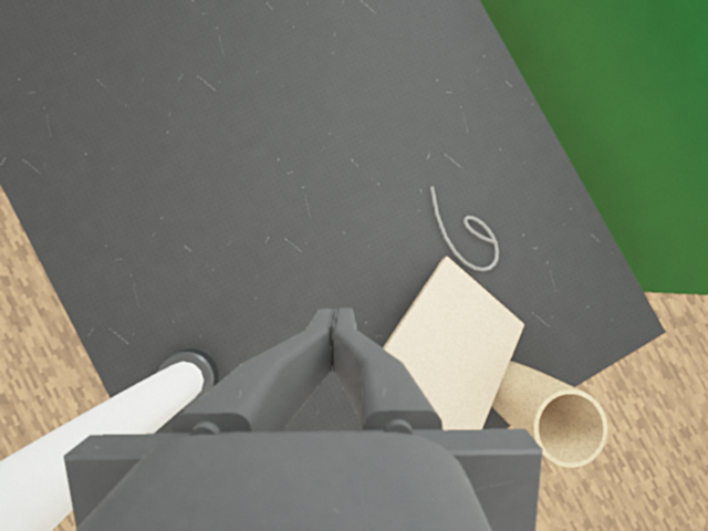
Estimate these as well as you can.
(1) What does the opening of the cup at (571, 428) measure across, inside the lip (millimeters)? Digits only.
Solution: 82
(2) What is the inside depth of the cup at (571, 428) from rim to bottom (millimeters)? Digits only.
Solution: 122
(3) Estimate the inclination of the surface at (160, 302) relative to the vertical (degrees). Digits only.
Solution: 90
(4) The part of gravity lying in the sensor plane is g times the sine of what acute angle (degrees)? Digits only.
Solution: 4
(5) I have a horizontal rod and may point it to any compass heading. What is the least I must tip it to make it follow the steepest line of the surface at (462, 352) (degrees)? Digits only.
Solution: 23
